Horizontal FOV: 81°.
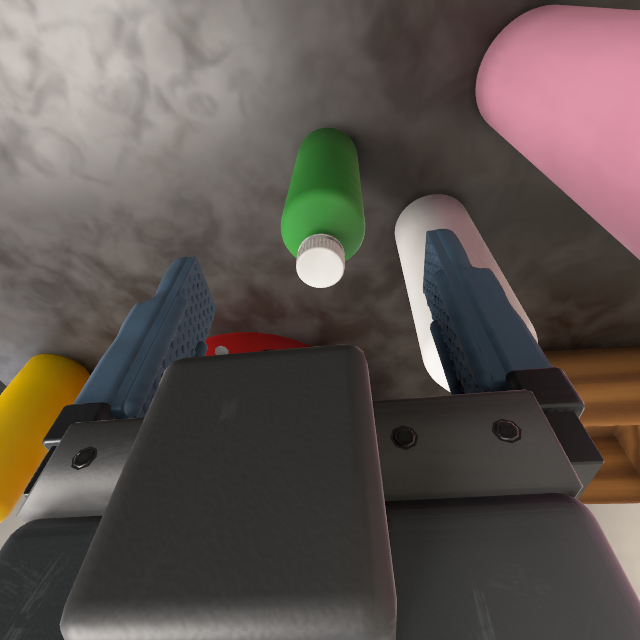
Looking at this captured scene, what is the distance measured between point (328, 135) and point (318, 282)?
139mm

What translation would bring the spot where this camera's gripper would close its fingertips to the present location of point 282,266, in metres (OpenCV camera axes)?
(-0.034, -0.033, 0.217)

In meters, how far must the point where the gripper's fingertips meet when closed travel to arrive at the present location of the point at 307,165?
0.10

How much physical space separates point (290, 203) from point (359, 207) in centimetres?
3.7

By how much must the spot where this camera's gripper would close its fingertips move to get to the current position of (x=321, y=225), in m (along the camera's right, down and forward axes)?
(0.004, -0.029, 0.037)

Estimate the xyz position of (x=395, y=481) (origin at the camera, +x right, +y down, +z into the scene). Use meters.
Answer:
(0.012, 0.026, 0.062)

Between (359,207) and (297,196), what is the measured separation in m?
0.03

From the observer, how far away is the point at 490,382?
0.09m

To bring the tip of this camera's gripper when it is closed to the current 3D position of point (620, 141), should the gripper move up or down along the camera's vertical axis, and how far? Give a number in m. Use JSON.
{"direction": "up", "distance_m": 0.041}

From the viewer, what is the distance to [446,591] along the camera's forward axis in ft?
0.16

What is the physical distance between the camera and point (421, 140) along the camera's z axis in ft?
0.96

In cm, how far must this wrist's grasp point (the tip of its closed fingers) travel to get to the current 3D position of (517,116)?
14.7

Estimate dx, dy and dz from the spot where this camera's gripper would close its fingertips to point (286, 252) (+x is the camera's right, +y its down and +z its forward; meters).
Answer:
(-0.029, -0.045, 0.206)

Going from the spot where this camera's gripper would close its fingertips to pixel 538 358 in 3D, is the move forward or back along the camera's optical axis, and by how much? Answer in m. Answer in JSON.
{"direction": "back", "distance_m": 0.068}

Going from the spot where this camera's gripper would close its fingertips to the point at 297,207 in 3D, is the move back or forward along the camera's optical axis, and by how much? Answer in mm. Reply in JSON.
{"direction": "forward", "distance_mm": 42}

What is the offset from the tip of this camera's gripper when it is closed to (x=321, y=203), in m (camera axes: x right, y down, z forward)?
(0.004, -0.041, 0.038)

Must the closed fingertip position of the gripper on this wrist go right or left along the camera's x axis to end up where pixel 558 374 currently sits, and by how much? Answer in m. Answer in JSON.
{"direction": "right", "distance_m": 0.056}

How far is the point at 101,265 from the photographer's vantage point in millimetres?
381

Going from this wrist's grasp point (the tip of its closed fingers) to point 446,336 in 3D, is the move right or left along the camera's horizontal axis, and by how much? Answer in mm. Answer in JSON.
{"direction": "right", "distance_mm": 45}

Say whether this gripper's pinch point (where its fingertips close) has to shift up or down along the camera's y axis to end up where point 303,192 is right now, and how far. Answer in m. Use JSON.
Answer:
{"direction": "up", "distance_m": 0.048}
